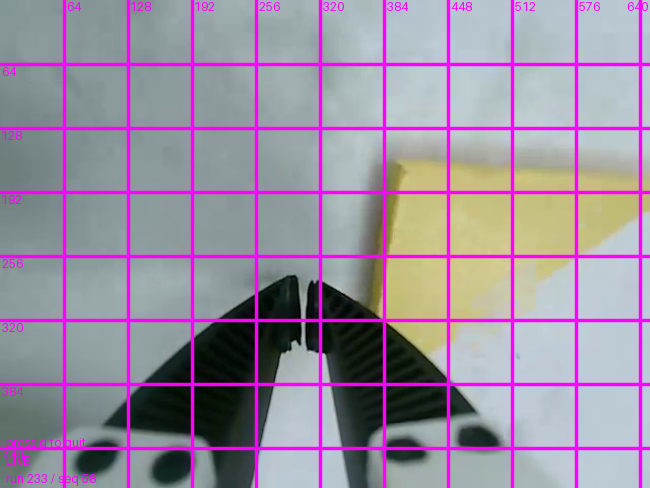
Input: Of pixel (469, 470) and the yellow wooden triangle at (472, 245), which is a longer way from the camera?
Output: the yellow wooden triangle at (472, 245)
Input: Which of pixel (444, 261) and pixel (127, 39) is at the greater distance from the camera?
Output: pixel (444, 261)
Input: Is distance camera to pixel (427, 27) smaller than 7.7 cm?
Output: no
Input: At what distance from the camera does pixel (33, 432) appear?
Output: ~15.7 cm
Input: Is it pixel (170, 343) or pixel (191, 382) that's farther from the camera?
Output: pixel (170, 343)
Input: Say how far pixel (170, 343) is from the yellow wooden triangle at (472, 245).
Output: ~10.2 cm
